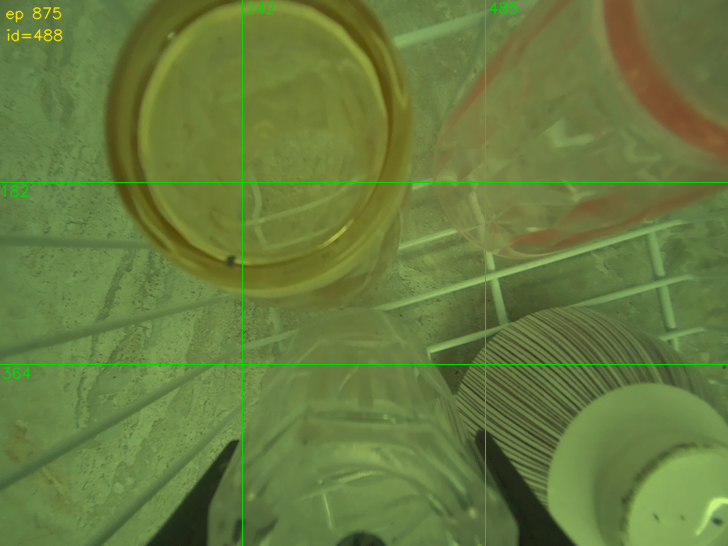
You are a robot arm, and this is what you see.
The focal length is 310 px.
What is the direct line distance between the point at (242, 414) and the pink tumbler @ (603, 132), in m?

0.192 metres

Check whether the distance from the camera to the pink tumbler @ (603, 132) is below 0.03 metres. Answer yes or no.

no

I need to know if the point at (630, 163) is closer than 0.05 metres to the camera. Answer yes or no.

no

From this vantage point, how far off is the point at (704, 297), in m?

0.189 metres

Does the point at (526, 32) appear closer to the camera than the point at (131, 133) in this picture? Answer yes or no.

no

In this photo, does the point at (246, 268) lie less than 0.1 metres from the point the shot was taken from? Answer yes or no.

yes

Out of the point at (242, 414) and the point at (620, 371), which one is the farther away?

the point at (242, 414)

